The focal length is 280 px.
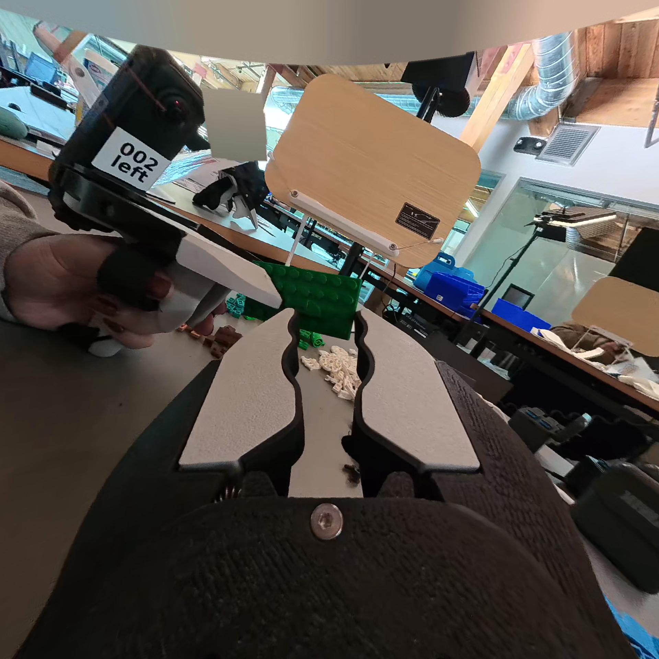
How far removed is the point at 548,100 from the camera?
2.405 metres

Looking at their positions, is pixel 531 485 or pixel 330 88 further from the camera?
pixel 330 88

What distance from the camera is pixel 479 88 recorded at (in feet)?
9.542

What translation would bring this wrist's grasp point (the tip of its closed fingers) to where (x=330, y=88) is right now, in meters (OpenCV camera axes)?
(0.001, -0.411, 0.337)

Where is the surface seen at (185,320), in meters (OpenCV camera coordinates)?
(-0.083, -0.005, 0.159)

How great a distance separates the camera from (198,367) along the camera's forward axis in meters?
0.234

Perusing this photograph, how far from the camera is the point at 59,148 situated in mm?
442

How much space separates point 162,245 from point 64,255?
0.232 ft

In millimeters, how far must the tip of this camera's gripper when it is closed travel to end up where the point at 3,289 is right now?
194

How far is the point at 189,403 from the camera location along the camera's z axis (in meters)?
0.078

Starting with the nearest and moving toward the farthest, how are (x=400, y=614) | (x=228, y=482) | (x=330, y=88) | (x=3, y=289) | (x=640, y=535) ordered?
(x=400, y=614) < (x=228, y=482) < (x=3, y=289) < (x=640, y=535) < (x=330, y=88)

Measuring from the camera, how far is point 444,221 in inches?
19.10

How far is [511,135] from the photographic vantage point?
3449mm

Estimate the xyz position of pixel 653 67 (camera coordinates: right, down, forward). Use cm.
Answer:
(300.1, -242.9, 255.9)

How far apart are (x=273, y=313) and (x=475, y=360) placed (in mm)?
486

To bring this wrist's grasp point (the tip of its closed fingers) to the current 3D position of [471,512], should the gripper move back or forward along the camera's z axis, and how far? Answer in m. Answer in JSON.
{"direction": "back", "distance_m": 0.090}

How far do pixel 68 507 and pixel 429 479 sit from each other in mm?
150

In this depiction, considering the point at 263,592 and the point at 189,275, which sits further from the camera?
the point at 189,275

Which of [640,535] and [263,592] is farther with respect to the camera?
[640,535]

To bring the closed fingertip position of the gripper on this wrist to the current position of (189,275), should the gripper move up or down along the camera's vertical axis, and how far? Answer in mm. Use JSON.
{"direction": "up", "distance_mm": 21}

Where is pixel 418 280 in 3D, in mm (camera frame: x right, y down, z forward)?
(702, -388, 2178)

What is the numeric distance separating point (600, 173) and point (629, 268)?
2.741m

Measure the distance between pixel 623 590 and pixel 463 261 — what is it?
4.002m

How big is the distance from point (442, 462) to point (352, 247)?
81.1 centimetres

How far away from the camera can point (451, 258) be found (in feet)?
6.695

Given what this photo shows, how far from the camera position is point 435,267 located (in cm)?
211.1

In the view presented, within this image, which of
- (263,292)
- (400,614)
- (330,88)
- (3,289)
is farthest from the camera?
(330,88)
